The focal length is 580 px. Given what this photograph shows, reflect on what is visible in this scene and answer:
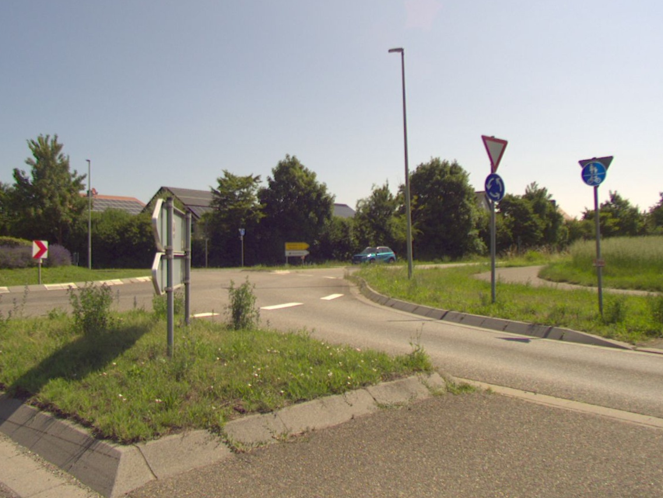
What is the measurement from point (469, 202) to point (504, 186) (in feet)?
170

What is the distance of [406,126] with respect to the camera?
20833 millimetres

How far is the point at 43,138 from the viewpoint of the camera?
45.9 meters

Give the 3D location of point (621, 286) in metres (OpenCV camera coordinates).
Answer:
(9.28, 1.14, 20.11)

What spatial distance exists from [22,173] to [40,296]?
35003mm

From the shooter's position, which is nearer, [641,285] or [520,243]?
[641,285]

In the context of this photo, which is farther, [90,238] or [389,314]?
[90,238]

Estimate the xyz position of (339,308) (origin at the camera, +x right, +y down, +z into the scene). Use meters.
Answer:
(0.15, 1.25, 12.96)

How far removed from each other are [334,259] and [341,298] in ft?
120

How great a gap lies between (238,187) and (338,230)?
963cm

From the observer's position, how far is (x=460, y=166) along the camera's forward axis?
63.4 m

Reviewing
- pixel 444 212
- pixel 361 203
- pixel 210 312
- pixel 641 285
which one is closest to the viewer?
pixel 210 312

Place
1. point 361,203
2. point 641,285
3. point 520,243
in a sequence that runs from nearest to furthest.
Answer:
point 641,285, point 361,203, point 520,243

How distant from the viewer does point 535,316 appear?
10.8m

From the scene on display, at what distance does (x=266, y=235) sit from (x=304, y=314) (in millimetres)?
37280

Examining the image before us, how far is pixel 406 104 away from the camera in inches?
820

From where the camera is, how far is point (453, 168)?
64.0 meters

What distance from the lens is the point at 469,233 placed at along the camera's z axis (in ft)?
203

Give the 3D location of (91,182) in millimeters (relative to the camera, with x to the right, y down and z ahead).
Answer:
(-17385, -4671, 40409)

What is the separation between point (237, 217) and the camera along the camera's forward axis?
4457 cm

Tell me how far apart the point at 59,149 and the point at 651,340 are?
44537mm

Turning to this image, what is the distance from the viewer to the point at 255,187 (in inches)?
1888

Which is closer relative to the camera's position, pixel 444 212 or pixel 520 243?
pixel 444 212
